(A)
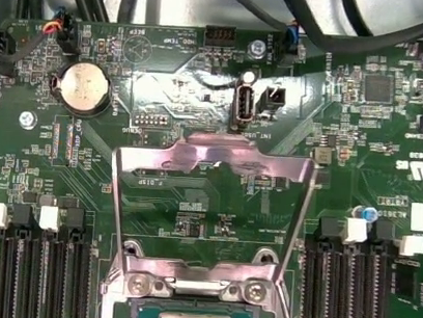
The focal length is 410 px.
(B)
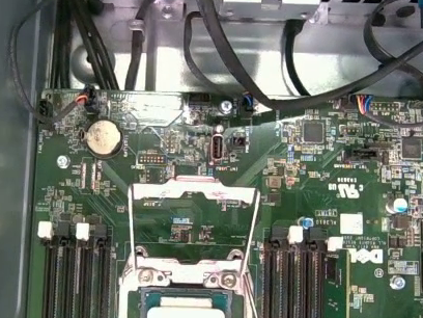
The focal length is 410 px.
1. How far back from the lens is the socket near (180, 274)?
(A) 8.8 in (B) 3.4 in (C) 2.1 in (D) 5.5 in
(A) 8.8 in
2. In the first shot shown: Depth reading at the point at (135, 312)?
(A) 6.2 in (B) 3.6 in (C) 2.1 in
(A) 6.2 in
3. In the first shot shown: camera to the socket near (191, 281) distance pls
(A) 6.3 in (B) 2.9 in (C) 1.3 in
(A) 6.3 in
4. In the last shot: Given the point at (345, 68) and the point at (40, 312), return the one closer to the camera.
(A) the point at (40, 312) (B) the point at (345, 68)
(A) the point at (40, 312)
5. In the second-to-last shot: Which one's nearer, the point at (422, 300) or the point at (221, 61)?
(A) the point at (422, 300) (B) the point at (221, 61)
(A) the point at (422, 300)
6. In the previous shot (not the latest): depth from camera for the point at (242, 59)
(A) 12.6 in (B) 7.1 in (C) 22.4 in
(B) 7.1 in
